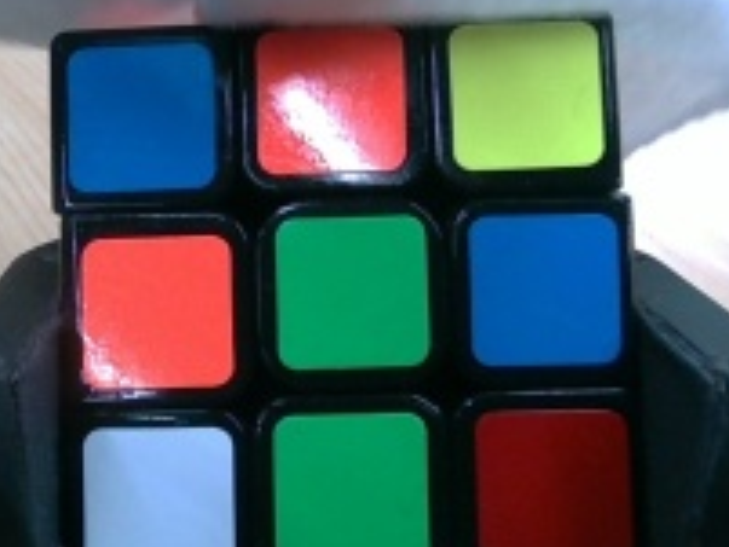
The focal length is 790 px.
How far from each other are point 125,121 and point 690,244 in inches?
11.50

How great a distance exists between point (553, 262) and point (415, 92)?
0.90 inches

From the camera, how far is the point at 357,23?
0.274 feet

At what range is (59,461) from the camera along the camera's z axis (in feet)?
0.261

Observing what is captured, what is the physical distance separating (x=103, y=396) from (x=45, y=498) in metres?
0.012

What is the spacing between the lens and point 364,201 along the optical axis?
8.3 cm

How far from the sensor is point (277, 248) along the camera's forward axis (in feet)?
0.266

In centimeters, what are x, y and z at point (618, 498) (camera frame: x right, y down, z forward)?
(2.6, 2.3, 8.6)

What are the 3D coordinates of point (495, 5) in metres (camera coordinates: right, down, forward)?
(0.013, -0.028, 0.084)

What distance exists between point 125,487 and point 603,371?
0.167ft

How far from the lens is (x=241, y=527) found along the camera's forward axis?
82mm

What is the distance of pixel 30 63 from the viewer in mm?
299

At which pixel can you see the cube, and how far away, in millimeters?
[349, 298], 82 millimeters

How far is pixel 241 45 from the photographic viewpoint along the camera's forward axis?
82 millimetres

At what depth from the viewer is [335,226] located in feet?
0.269
